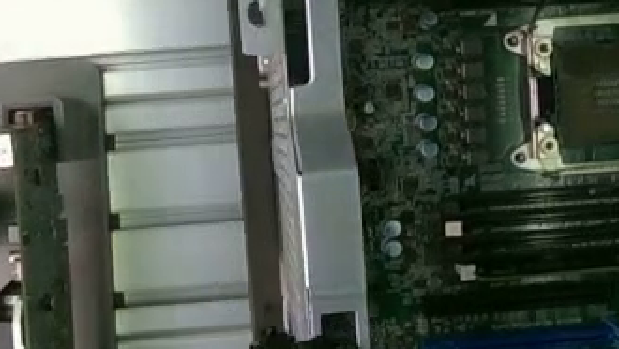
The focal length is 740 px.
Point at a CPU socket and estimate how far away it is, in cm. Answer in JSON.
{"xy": [608, 92], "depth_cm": 35.4}
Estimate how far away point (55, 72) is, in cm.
36.5
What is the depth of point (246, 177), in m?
0.36
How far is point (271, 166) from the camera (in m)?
0.36
